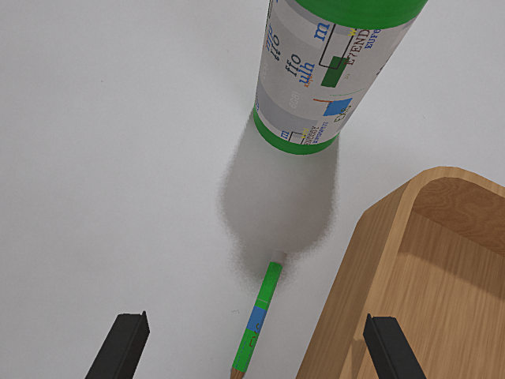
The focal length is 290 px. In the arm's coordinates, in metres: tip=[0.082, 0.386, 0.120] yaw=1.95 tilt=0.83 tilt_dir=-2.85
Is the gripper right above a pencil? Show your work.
Pencil: at (258, 315)
Spot straight below the gripper: (245, 317)
Gap right in the image ≈ 0.007 m
Gap up in the image ≈ 0.001 m
Image right, in the arm's axes = (cos(yaw), sin(yaw)) = (cos(1.95), sin(1.95)) = (-0.370, 0.929)
Image up, in the arm's axes = (-sin(yaw), cos(yaw)) = (-0.929, -0.370)
Move = gap right × image right + gap up × image up = 0.007 × (-0.370, 0.929) + 0.001 × (-0.929, -0.370) = (-0.004, 0.006) m
Target = tip + move = (0.082, 0.386) + (-0.004, 0.006) = (0.078, 0.392) m
Length of the move = √((-0.004)² + 0.006²) = 0.007 m
Lined up (within 0.02 m)? 0.007 < 0.02, so yes
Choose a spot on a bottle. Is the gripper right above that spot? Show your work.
Bottle: at (323, 65)
Spot straight below the gripper: (245, 317)
Gap right in the image ≈ 0.028 m
Gap up in the image ≈ 0.111 m
Image right, in the arm's axes = (cos(yaw), sin(yaw)) = (cos(1.95), sin(1.95)) = (-0.370, 0.929)
Image up, in the arm's axes = (-sin(yaw), cos(yaw)) = (-0.929, -0.370)
Move = gap right × image right + gap up × image up = 0.028 × (-0.370, 0.929) + 0.111 × (-0.929, -0.370) = (-0.113, -0.015) m
Target = tip + move = (0.082, 0.386) + (-0.113, -0.015) = (-0.031, 0.371) m
Length of the move = √((-0.113)² + (-0.015)²) = 0.114 m
Lined up (within 0.02 m)? 0.114 ≥ 0.02, so no
